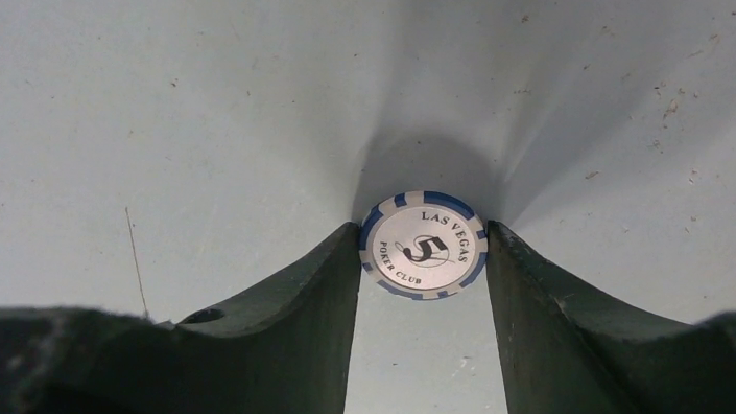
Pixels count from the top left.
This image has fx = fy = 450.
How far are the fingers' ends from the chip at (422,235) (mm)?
The separation between the fingertips and the chip at (422,235) measures 12 mm.
